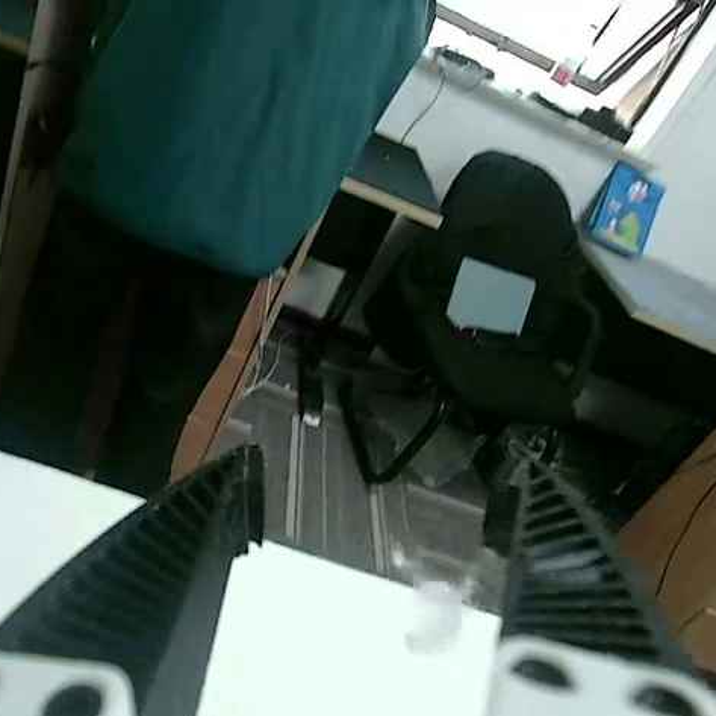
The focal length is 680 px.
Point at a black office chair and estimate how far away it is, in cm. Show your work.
Location: (507, 205)
Edges: (371, 298), (589, 366)
Apparent size = sqrt((589 - 371)^2 + (366 - 298)^2) = 228 px
Real size ≈ 77.0 cm
Distance from the camera = focal length * real size / apparent size = 680 * 77.0 / 228 = 229.6 cm
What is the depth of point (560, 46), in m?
2.323
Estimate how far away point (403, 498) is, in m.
2.167
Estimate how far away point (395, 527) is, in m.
2.030
